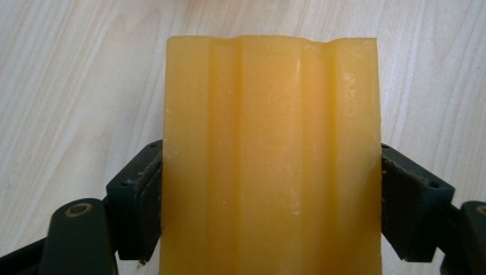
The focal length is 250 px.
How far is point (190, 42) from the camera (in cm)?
7.8
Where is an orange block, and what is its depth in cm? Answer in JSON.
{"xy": [272, 155], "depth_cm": 7.3}
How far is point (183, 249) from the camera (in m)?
0.076
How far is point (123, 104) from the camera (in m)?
0.148
